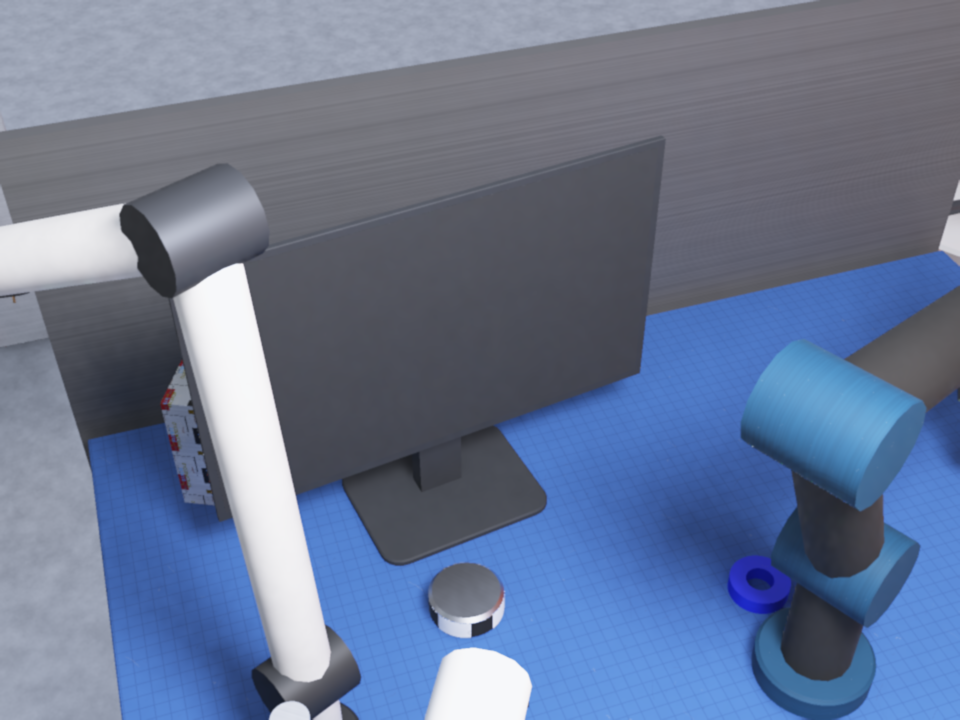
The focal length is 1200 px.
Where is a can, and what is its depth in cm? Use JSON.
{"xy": [466, 600], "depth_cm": 132.5}
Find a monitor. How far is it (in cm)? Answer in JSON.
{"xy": [449, 341], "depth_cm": 133.1}
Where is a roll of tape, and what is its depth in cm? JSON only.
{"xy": [755, 596], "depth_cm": 134.6}
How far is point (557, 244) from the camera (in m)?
1.318
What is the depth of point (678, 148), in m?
1.603
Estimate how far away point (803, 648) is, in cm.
122.4
